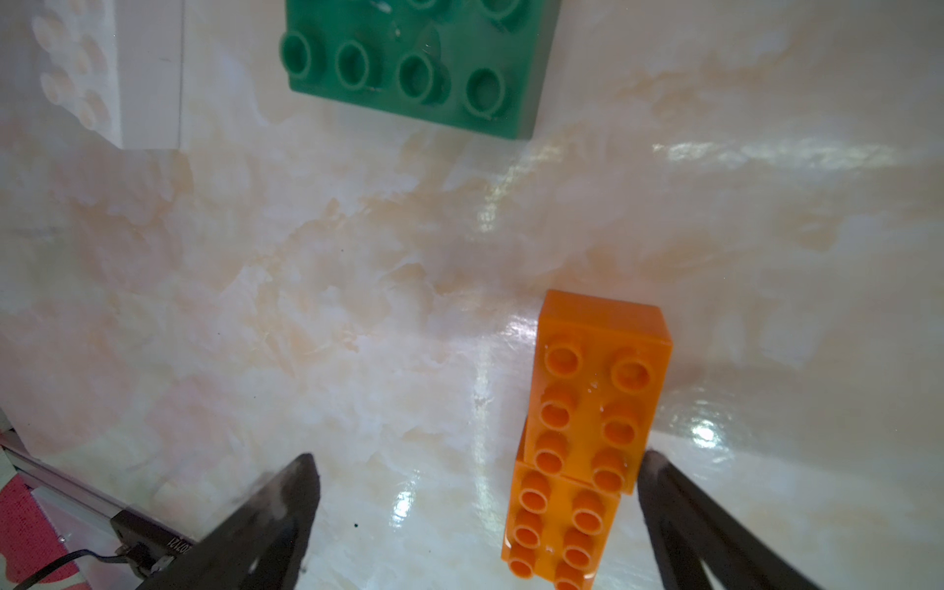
Q1. If this photo were flipped upside down, would the orange lego brick at pixel (558, 523) appear below the small orange studded plastic brick at pixel (604, 340)?
A1. no

Q2. If the items were listed from top to bottom as they appear in the image, would the small orange studded plastic brick at pixel (604, 340) come before the orange lego brick at pixel (558, 523)?
A2. yes

